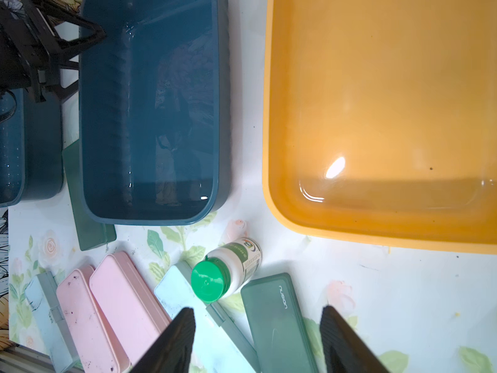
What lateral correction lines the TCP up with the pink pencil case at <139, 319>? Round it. The lateral move that lines the hand up with the pink pencil case at <139, 319> is 20 centimeters to the left.
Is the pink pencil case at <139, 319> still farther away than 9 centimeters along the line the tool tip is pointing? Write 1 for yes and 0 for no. 1
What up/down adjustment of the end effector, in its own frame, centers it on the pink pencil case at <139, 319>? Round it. According to the wrist camera, the pink pencil case at <139, 319> sits relative to the claw's center line at 24 centimeters down.
